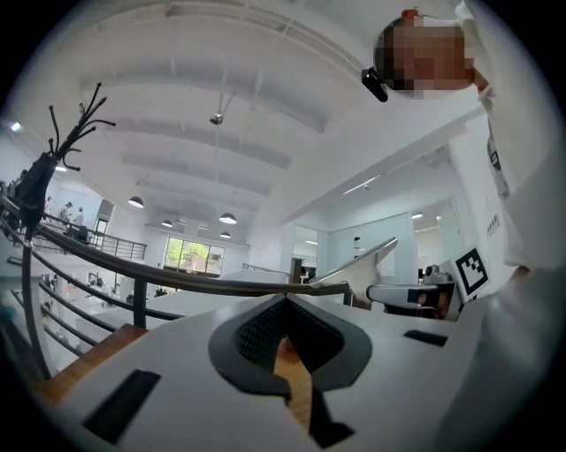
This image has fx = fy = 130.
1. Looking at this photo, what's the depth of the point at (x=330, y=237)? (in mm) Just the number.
4344
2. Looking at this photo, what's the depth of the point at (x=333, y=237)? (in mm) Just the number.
4207
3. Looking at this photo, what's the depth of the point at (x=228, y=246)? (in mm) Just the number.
6419
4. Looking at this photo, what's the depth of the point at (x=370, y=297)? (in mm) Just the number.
177
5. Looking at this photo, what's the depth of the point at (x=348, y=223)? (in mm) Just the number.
3681
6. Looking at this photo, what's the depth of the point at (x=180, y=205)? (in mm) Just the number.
5160
